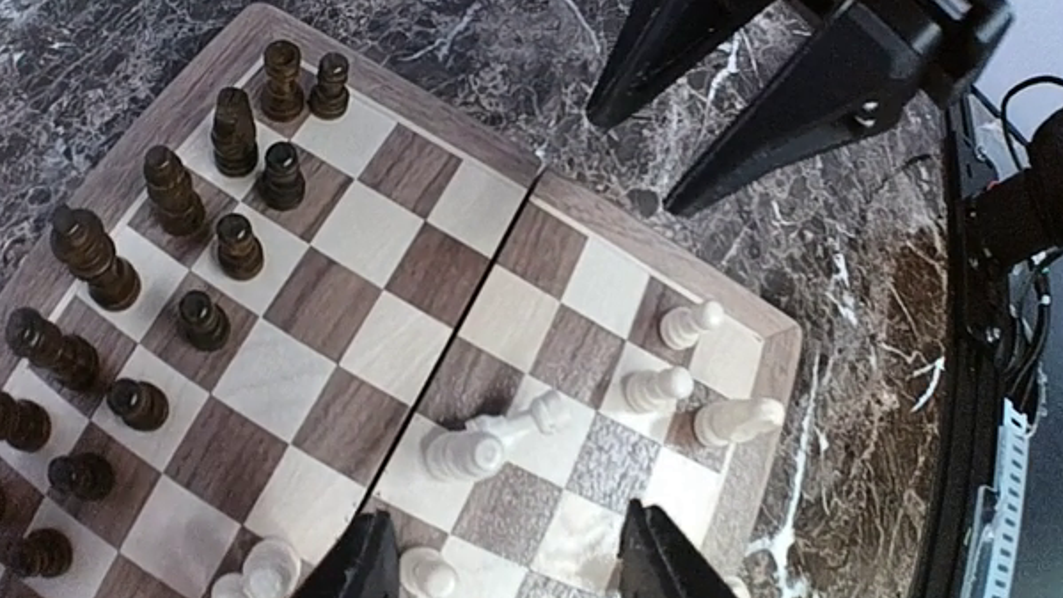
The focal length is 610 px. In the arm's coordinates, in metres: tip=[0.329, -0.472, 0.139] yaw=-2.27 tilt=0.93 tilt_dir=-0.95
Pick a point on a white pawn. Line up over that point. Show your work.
White pawn: at (733, 421)
Spot straight below the gripper: (414, 520)
Offset right in the image ~ 0.108 m
Offset up in the image ~ 0.030 m
Image right, in the arm's axes = (cos(yaw), sin(yaw)) = (cos(-2.27), sin(-2.27)) = (-0.644, -0.765)
Image up, in the arm's axes = (-sin(yaw), cos(yaw)) = (0.765, -0.644)
Move = offset right * image right + offset up * image up = 0.108 * (-0.644, -0.765) + 0.030 * (0.765, -0.644) = (-0.047, -0.102) m
Target = tip + move = (0.329, -0.472) + (-0.047, -0.102) = (0.282, -0.574) m
Distance to move = sqrt((-0.047)**2 + (-0.102)**2) = 0.112 m
Lined up already (within 0.02 m)? 0.112 >= 0.02, so no
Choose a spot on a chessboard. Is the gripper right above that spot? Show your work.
Chessboard: at (442, 284)
Spot straight below the gripper: (414, 520)
Offset right in the image ~ 0.008 m
Offset up in the image ~ 0.081 m
Image right, in the arm's axes = (cos(yaw), sin(yaw)) = (cos(-2.27), sin(-2.27)) = (-0.644, -0.765)
Image up, in the arm's axes = (-sin(yaw), cos(yaw)) = (0.765, -0.644)
Move = offset right * image right + offset up * image up = 0.008 * (-0.644, -0.765) + 0.081 * (0.765, -0.644) = (0.057, -0.058) m
Target = tip + move = (0.329, -0.472) + (0.057, -0.058) = (0.386, -0.530) m
Distance to move = sqrt(0.057**2 + (-0.058)**2) = 0.081 m
Lined up (within 0.02 m)? 0.081 >= 0.02, so no
